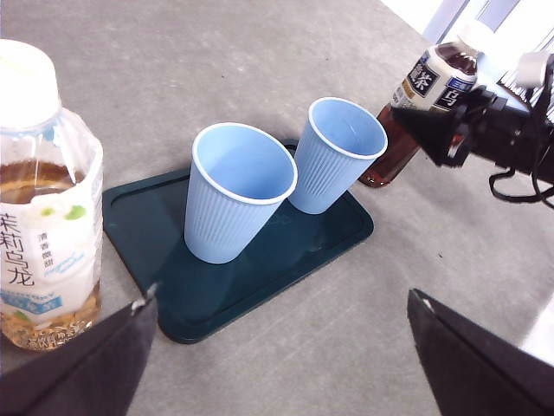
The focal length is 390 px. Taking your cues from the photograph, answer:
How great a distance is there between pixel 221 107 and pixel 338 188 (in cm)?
20.3

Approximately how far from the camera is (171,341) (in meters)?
0.313

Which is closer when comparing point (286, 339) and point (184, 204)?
point (286, 339)

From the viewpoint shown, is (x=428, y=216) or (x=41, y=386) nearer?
(x=41, y=386)

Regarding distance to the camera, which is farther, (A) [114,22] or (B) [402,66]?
(B) [402,66]

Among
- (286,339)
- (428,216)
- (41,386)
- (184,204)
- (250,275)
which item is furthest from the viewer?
(428,216)

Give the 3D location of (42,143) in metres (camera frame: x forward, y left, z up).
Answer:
(0.158, 0.096, 0.026)

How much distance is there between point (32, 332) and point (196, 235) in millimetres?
132

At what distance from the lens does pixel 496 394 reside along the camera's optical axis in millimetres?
78

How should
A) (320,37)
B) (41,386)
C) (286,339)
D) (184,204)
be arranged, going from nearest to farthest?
(41,386) < (286,339) < (184,204) < (320,37)

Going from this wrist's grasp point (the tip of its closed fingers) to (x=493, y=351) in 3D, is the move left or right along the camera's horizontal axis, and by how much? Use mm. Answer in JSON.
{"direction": "right", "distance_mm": 43}

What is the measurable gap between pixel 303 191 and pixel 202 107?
181 mm

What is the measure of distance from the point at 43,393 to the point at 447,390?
8.9 centimetres

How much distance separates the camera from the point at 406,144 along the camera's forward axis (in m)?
0.469

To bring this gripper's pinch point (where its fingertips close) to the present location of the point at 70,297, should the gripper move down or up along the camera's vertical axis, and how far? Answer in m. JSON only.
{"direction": "down", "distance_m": 0.023}

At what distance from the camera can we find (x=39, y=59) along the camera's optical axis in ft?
0.486

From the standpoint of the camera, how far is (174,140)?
0.444m

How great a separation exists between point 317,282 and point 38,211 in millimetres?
277

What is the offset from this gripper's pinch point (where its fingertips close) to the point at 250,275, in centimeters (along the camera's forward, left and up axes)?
(24.8, 3.2, -3.3)

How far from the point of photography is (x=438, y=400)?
0.339 feet

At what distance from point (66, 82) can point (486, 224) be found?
0.565 metres

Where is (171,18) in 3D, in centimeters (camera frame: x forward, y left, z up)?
(59.1, 16.7, 28.4)

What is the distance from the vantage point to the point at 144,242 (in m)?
0.352

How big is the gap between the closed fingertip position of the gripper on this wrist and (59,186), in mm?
113

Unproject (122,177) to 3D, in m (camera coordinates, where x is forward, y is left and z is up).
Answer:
(0.389, 0.159, 0.031)

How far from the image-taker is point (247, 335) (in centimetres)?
33.6

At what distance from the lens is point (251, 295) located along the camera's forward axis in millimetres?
358
